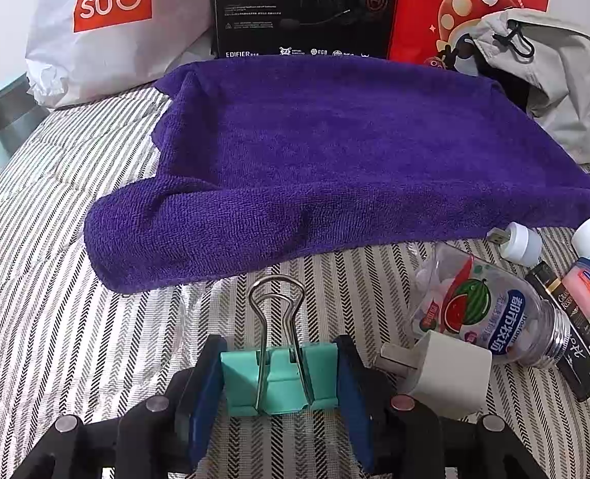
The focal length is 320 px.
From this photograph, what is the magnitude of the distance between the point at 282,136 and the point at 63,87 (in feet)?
0.91

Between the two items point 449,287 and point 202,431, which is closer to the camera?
point 202,431

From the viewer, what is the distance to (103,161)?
21.1 centimetres

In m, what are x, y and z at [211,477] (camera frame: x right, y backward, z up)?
(-0.029, -0.086, -0.085)

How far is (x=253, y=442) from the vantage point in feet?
0.32

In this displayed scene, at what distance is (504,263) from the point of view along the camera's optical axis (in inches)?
6.25

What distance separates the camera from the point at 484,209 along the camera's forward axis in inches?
5.95

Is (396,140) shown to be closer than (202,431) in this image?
No

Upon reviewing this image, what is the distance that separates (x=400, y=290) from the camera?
0.474 ft

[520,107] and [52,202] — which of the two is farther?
[520,107]

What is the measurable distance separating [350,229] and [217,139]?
0.397ft

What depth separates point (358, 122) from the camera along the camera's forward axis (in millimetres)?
242

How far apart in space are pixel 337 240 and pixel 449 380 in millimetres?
82

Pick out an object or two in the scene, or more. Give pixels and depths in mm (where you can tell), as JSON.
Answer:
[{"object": "wire handles", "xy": [276, 313]}, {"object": "striped bed", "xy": [28, 293], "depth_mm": 130}, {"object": "clear watermelon-label bottle", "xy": [483, 308]}, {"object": "white charger plug", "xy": [445, 377], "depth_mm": 92}, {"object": "teal binder clip", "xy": [279, 382], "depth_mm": 102}, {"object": "purple towel", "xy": [325, 155], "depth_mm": 206}]

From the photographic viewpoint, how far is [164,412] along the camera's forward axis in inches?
2.70

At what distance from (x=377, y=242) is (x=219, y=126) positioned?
146 mm

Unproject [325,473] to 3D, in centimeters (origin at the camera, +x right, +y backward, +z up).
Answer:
(1.2, -8.9, -8.3)

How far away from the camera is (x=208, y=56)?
0.33 m
